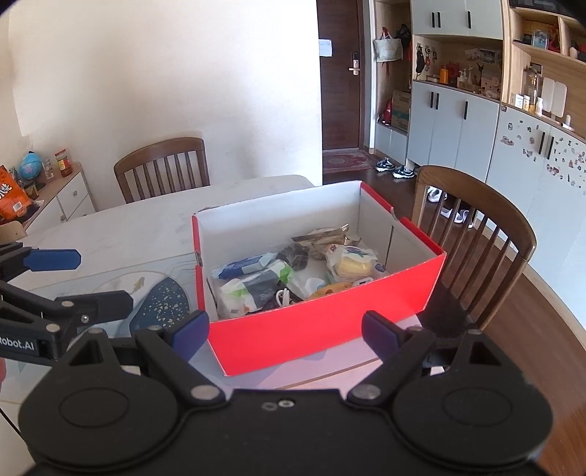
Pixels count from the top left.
Nearer to camera: the green-white pack @ (256,290), or the red cardboard box @ (321,322)? red cardboard box
How far does the yellow snack bag @ (352,261) lie from the point of view of this shot (centimetres)? Just the number. 36.6
which is nearer, the spot at pixel (457,67) or the blue pack @ (241,266) blue pack @ (241,266)
How far away does the spot at pixel (467,261) sit from the point where this was shot (centimetres)? Just the number. 69.4
